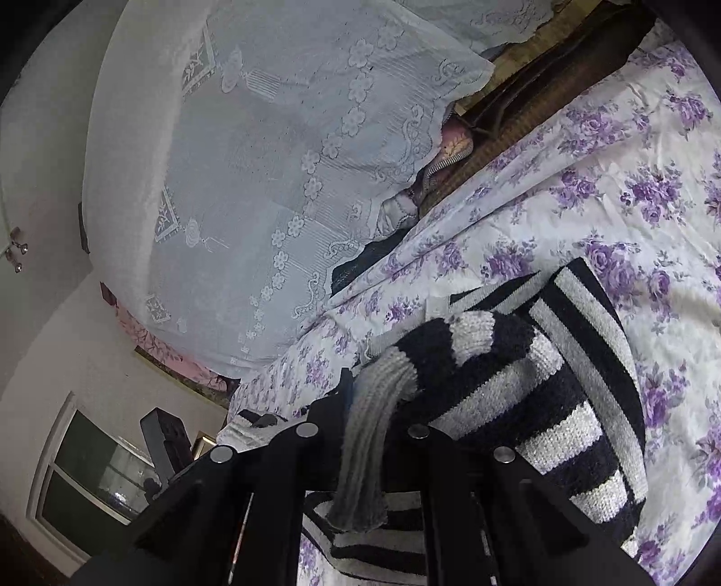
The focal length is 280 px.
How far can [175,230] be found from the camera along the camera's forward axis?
64.0 centimetres

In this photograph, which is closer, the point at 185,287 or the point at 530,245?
the point at 530,245

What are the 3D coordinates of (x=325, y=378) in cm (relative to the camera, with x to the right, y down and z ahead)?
(-6.6, 12.8, 48.0)

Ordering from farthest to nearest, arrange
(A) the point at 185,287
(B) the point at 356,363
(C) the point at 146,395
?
(C) the point at 146,395 > (A) the point at 185,287 > (B) the point at 356,363

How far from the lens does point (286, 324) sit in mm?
808

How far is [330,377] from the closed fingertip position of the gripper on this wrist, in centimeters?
35.3

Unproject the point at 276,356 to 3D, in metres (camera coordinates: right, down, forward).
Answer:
(-0.303, 0.177, 0.940)

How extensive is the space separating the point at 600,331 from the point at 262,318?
2.702 feet

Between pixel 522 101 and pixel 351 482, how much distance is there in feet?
1.61

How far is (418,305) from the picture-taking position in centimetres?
32.2

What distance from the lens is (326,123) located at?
397 millimetres

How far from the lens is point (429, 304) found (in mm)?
297

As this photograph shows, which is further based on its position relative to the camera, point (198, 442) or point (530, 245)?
point (198, 442)

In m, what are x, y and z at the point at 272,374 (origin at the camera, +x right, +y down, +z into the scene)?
(-0.273, 0.207, 0.799)

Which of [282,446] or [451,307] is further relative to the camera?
[451,307]

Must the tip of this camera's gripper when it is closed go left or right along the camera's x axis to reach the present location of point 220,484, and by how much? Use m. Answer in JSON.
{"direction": "left", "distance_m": 0.037}

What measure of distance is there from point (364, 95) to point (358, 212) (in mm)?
232

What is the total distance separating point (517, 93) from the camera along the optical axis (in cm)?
27.9

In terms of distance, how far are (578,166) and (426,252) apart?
21.3 centimetres

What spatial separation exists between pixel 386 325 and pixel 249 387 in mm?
924

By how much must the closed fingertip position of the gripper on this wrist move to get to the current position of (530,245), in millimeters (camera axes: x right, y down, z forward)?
(141, -88, 71)

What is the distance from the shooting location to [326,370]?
0.49 metres

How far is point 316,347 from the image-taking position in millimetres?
556

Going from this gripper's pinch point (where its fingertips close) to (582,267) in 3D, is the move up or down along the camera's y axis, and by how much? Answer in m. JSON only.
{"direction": "up", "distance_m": 0.062}

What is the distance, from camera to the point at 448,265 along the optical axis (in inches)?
11.59

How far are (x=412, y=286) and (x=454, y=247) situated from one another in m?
0.08

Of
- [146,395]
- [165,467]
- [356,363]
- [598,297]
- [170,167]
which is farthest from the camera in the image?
[146,395]
